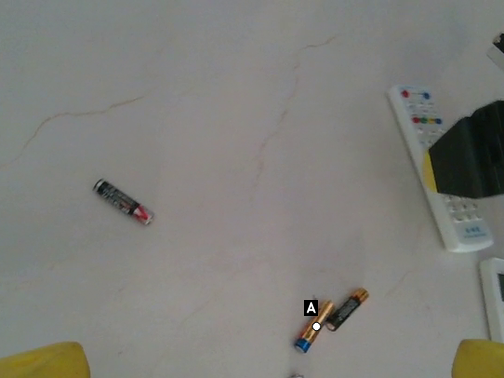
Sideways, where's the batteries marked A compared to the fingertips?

Right by 0.036m.

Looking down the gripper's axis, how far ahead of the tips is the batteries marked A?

About 0.137m.

